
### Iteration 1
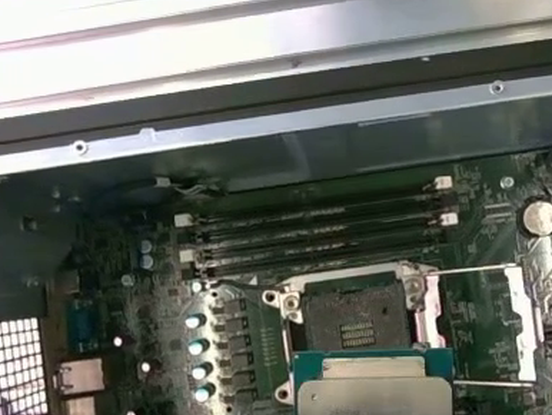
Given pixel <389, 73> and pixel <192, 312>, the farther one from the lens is pixel <192, 312>.
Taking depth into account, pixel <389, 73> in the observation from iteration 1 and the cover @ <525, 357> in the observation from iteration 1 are 20.4 cm apart.

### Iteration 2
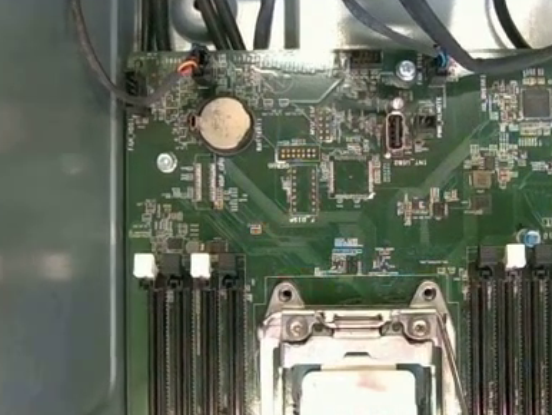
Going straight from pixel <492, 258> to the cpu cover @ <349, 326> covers 5.9 cm.
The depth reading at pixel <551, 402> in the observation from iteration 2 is 20.3 cm.
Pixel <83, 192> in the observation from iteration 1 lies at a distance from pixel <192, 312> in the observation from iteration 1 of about 9.3 cm.
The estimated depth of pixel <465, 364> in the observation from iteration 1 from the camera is 30.8 cm.
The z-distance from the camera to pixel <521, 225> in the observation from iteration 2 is 21.3 cm.
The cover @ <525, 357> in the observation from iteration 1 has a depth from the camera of 30.4 cm.
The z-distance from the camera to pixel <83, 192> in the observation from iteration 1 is 29.1 cm.
